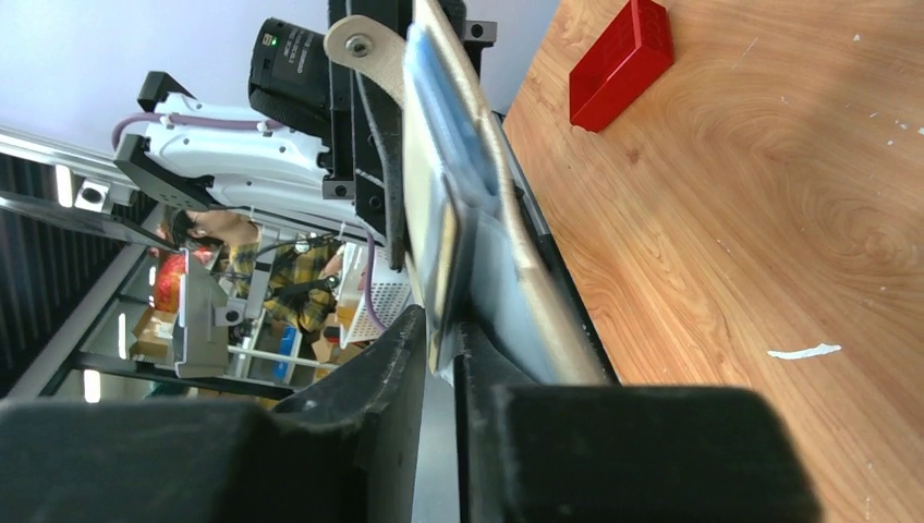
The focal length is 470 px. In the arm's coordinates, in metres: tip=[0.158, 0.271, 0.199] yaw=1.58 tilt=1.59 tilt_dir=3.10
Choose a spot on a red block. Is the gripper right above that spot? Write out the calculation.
Red block: pixel (620, 82)
Where the gripper would land: (824, 418)
Error right in the image: about 0.001 m
Error up in the image: about 0.285 m
Image right, in the arm's axes = (cos(yaw), sin(yaw)) = (cos(1.58), sin(1.58)) = (-0.009, 1.000)
Image up, in the arm's axes = (-sin(yaw), cos(yaw)) = (-1.000, -0.009)
Move = error right * image right + error up * image up = 0.001 * (-0.009, 1.000) + 0.285 * (-1.000, -0.009) = (-0.285, -0.002) m
New position = tip + move = (0.158, 0.271) + (-0.285, -0.002) = (-0.127, 0.269) m
Distance to move = sqrt((-0.285)^2 + (-0.002)^2) = 0.285 m
Lined up (within 0.02 m)? 0.285 >= 0.02, so no
